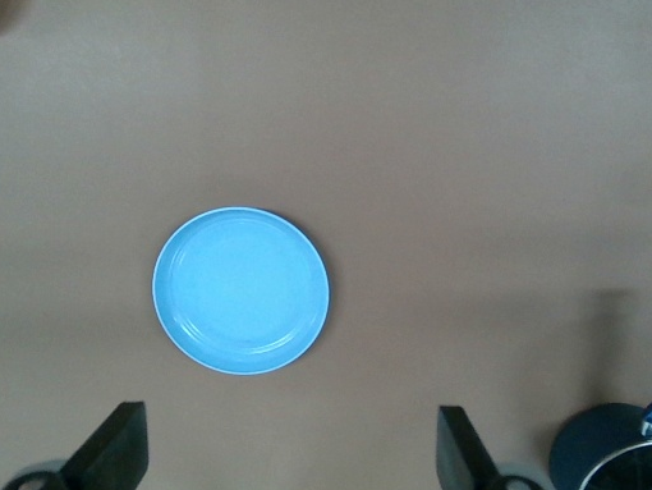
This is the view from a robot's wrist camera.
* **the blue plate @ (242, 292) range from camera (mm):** 576
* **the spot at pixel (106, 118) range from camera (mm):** 538
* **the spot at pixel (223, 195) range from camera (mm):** 555
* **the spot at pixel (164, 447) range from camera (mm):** 637
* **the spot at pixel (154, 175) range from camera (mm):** 552
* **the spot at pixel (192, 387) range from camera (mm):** 615
